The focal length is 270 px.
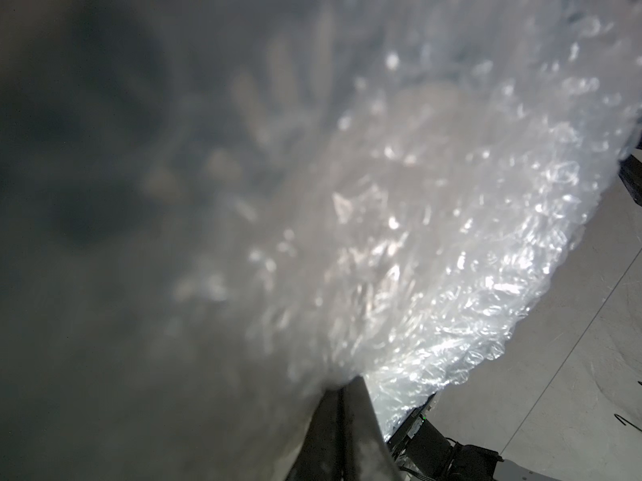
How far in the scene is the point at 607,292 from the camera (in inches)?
20.86

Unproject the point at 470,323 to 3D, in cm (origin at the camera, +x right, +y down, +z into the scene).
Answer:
(6.0, 3.1, 10.4)

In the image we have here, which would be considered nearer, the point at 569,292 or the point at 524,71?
the point at 524,71

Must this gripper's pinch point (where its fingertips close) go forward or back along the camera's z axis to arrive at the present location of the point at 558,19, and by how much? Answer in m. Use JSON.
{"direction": "back", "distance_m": 0.045}

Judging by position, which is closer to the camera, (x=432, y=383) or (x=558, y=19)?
(x=558, y=19)

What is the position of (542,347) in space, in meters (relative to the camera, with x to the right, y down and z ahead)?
(0.523, 0.236, 0.601)

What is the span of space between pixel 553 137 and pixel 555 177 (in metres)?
0.01

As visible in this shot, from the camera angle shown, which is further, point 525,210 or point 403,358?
point 403,358

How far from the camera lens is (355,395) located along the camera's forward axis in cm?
8.1

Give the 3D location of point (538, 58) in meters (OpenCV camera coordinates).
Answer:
(0.047, -0.037, 0.053)

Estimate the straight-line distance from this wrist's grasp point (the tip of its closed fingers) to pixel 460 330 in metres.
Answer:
0.05

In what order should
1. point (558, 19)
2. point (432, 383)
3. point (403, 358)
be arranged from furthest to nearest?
1. point (432, 383)
2. point (403, 358)
3. point (558, 19)

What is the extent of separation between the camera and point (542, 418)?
0.60 meters

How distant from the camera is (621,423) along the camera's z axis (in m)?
0.52

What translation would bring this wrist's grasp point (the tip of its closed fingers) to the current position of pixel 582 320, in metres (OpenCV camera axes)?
(0.573, 0.119, 0.461)

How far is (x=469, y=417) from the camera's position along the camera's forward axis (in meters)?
0.71

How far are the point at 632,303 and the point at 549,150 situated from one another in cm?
74.3

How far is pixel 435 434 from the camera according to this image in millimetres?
455

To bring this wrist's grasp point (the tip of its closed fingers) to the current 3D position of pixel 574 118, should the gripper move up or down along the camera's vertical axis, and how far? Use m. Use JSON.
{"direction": "up", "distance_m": 0.077}

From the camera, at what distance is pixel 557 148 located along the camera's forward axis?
0.07m

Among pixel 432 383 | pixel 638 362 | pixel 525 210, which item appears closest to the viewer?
pixel 525 210

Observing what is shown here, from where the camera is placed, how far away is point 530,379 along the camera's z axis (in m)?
0.62

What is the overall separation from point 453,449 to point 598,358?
1.305ft

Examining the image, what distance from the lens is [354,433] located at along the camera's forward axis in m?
0.07
